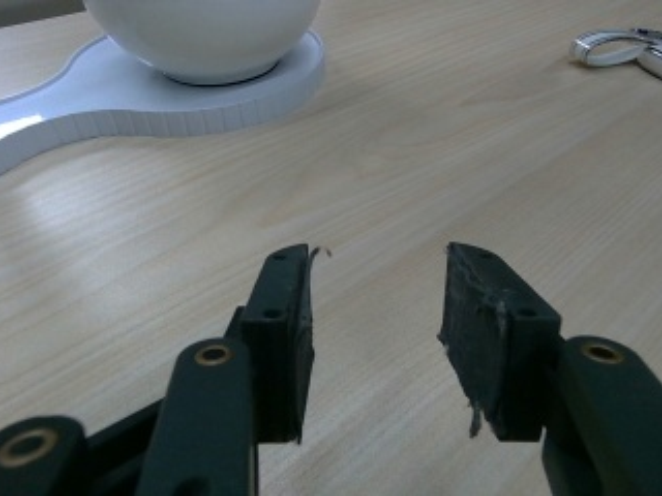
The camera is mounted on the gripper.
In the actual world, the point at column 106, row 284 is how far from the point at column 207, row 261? Estimated: 39 millimeters.
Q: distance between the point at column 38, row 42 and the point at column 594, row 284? It comes to 425 millimeters.
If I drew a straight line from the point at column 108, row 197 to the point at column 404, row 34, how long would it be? That's roughly 276 millimeters.
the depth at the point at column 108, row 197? Its depth is about 218 millimeters.
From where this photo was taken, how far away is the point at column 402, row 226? Close to 201 millimeters.
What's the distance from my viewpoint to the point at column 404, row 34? Looks like 372 millimeters.
